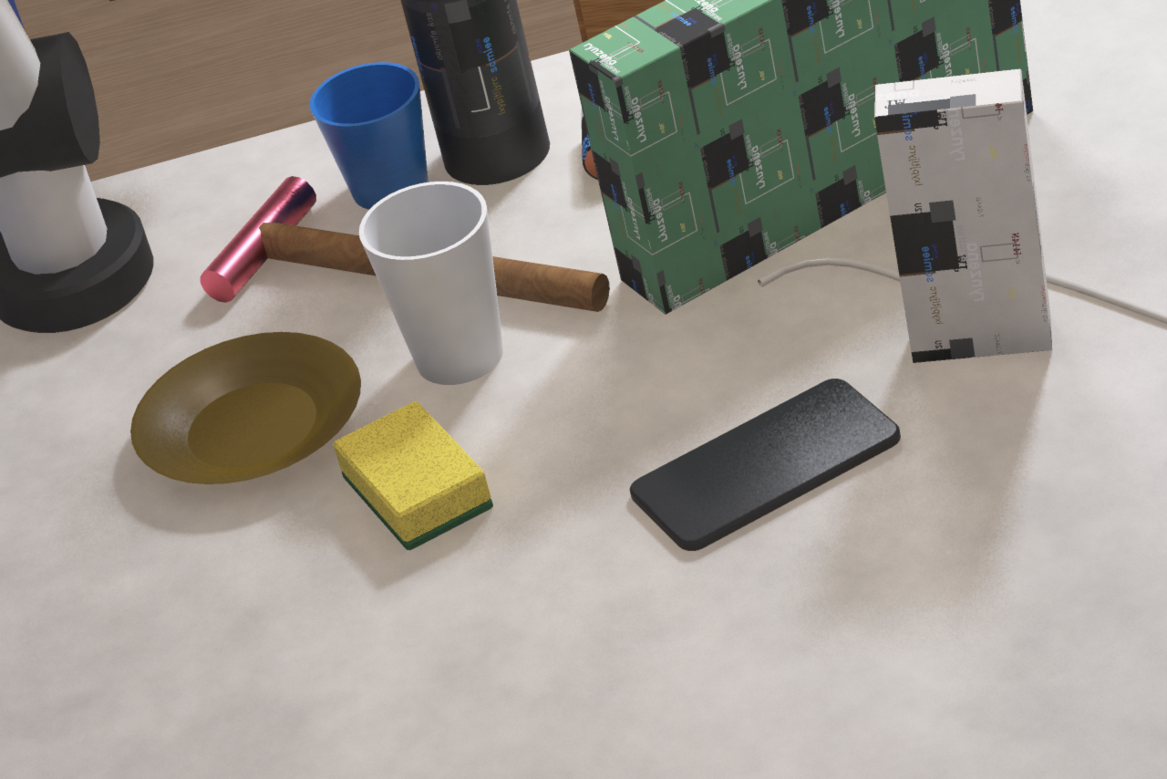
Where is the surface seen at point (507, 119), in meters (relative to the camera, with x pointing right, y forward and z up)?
(-0.052, 2.100, 0.184)

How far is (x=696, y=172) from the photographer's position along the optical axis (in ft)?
6.342

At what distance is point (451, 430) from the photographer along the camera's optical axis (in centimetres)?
192.4

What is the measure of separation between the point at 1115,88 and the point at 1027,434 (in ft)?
1.178

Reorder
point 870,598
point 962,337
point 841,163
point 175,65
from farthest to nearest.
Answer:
point 175,65 > point 841,163 > point 962,337 > point 870,598

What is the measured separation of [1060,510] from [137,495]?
0.579 metres

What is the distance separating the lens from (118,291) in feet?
6.837

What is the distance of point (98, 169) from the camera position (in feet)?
13.193

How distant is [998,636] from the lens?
5.547 feet

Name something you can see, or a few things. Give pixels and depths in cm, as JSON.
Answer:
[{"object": "cup", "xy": [373, 129], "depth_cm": 207.5}]

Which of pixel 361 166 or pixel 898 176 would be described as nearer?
pixel 898 176

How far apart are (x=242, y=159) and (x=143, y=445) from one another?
1.116 feet

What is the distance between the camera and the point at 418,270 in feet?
6.200

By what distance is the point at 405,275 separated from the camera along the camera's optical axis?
74.63 inches

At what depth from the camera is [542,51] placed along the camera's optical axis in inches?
159.06

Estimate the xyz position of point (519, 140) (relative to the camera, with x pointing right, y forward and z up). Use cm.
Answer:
(-4.4, 211.4, 17.1)

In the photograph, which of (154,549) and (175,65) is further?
(175,65)

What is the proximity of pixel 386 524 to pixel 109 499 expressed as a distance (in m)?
0.195
